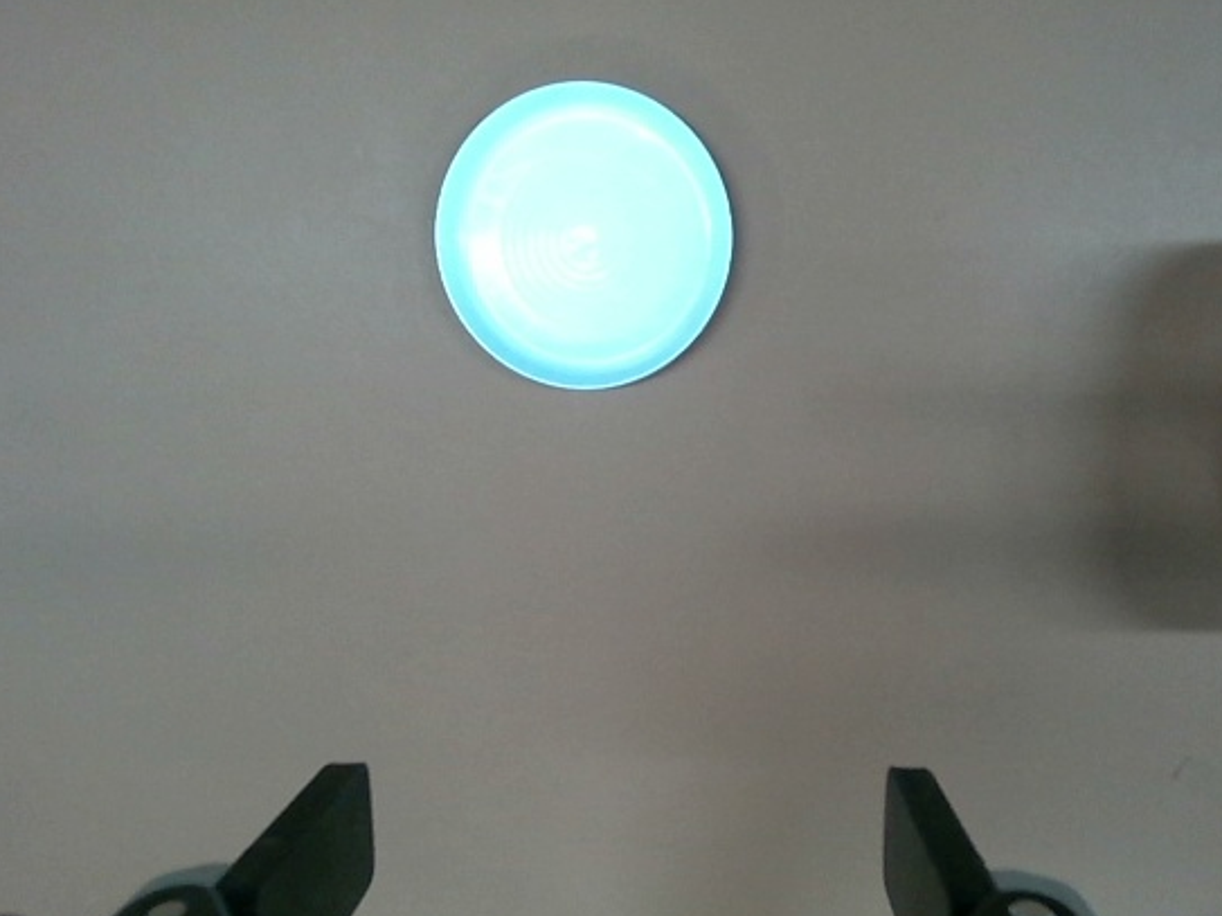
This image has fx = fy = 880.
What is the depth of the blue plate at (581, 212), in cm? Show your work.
Actual size ~ 18.3 cm
Edges: (477, 128), (690, 341)
Size in pixels = sqrt((690 - 477)**2 + (341 - 128)**2) = 301 px
Distance from the camera = focal length * actual size / size in pixels = 880 * 18.3 / 301 = 53.5 cm
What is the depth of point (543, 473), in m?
0.588
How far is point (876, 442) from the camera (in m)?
0.576
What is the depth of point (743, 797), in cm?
63.0
